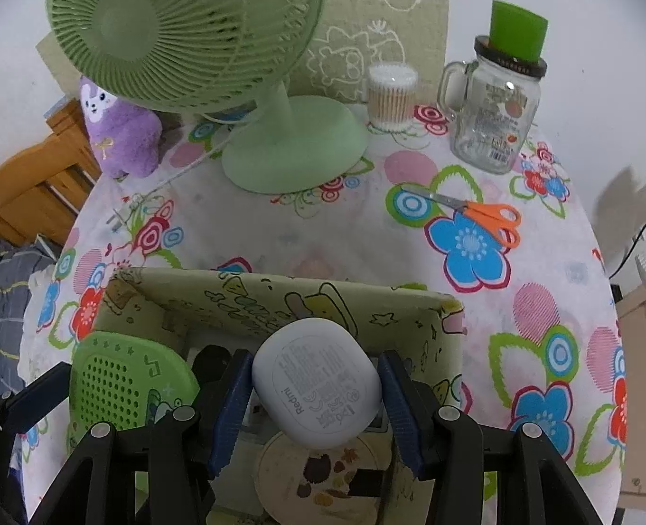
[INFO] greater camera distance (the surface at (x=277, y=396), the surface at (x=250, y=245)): surface at (x=250, y=245)
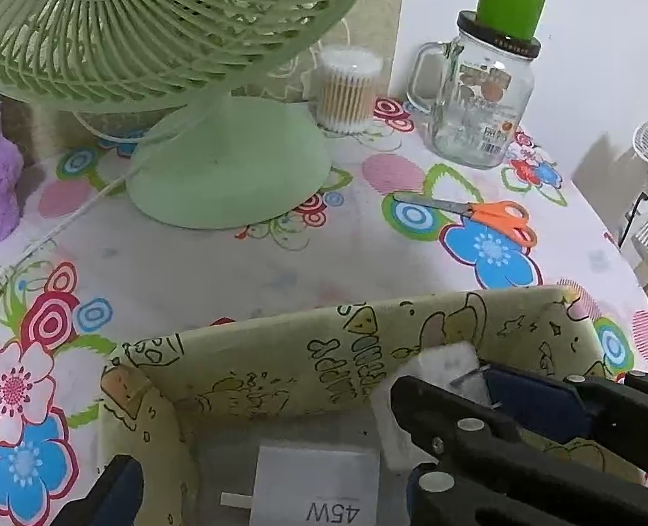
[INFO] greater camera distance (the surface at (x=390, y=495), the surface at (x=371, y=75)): surface at (x=371, y=75)
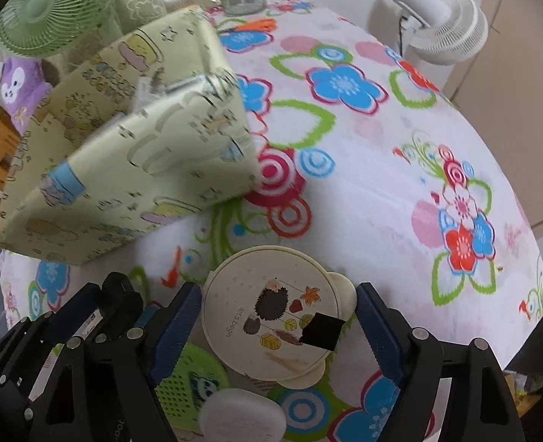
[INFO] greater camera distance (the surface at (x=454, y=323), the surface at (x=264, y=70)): surface at (x=264, y=70)
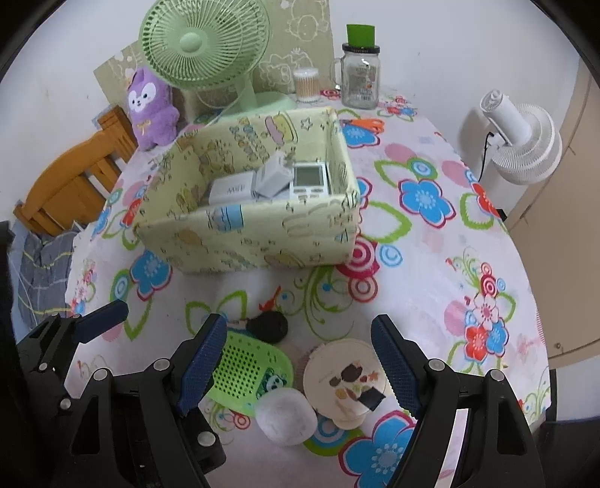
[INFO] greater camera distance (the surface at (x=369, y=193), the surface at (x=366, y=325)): surface at (x=369, y=193)
